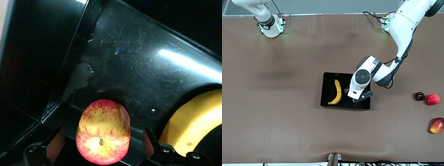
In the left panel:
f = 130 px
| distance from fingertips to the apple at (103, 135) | 24 millimeters |
